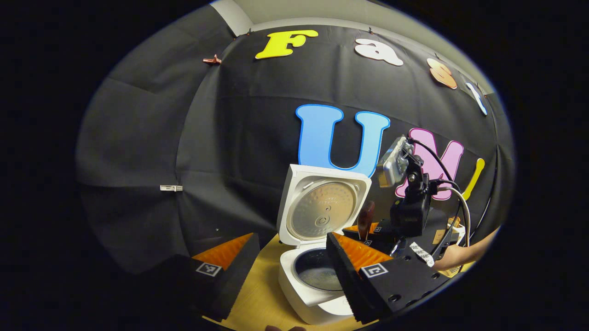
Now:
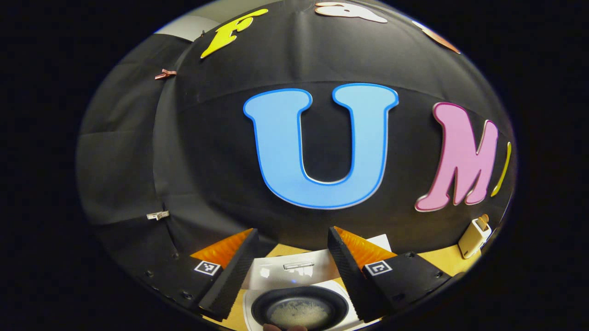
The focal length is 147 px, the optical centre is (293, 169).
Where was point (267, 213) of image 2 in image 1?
hidden
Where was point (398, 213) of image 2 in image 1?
[384, 195]
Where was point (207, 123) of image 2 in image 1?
[255, 114]
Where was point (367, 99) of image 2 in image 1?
[373, 121]
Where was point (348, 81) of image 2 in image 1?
[365, 109]
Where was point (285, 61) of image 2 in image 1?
[330, 87]
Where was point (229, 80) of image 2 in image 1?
[284, 87]
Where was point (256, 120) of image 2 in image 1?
[304, 121]
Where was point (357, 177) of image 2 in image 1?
[361, 166]
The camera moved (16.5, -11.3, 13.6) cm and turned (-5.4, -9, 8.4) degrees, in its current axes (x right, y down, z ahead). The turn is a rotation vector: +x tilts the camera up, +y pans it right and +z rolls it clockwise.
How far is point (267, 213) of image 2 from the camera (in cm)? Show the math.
Same point in image 1: hidden, so can't triangulate
Depth ≈ 43.8 cm
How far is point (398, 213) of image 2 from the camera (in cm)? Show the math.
Same point in image 1: (384, 195)
Lens distortion: too large to triangulate
Depth ≈ 28.9 cm
